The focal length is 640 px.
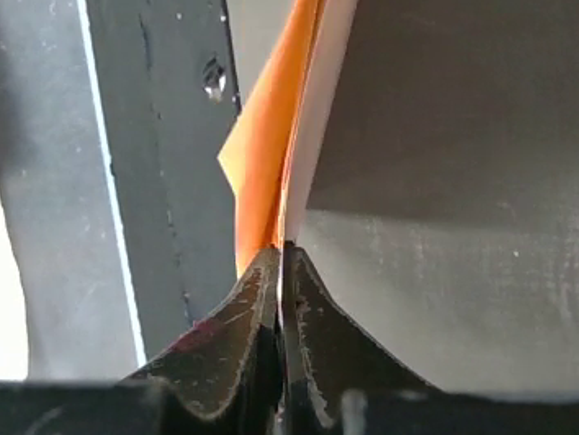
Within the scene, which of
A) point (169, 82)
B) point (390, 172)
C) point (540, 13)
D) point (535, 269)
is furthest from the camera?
point (169, 82)

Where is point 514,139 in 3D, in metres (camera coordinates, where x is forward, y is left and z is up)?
(0.208, -0.074, 0.026)

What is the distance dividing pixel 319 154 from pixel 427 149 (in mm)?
53

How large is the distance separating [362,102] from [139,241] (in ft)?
0.607

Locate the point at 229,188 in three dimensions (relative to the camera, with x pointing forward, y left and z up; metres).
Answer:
(0.313, 0.029, 0.014)

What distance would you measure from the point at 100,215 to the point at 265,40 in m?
0.186

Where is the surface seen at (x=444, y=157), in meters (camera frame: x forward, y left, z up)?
(0.228, -0.055, 0.021)

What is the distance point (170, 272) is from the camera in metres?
0.363

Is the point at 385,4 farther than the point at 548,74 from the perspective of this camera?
Yes

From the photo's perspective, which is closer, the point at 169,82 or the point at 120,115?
the point at 169,82

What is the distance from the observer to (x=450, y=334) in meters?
0.244

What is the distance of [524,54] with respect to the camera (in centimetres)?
19.8

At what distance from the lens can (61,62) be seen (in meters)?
0.399

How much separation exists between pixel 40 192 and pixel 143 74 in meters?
0.168

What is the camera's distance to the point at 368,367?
8.9cm

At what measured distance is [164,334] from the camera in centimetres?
38.4

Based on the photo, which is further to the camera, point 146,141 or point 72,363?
point 72,363

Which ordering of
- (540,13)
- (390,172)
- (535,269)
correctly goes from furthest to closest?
(390,172) → (535,269) → (540,13)

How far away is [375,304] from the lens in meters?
0.267

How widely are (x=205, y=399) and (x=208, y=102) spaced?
0.249 meters

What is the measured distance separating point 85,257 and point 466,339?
0.924 feet

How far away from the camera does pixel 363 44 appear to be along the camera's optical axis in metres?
0.240

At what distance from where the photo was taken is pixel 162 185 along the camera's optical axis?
13.78 inches
